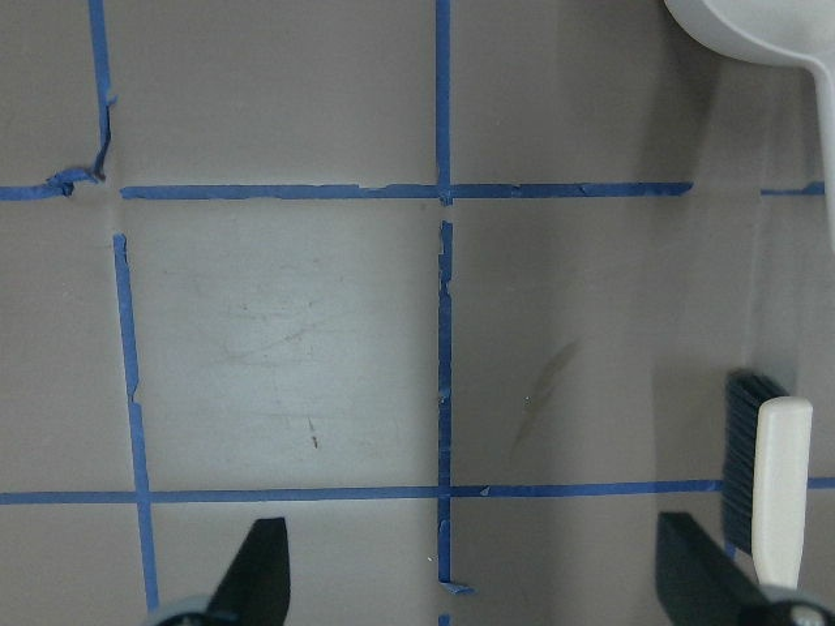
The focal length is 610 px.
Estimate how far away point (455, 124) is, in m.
0.44
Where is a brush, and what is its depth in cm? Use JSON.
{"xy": [770, 423], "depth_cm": 44.4}
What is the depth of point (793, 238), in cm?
46.3
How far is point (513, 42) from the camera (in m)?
0.42
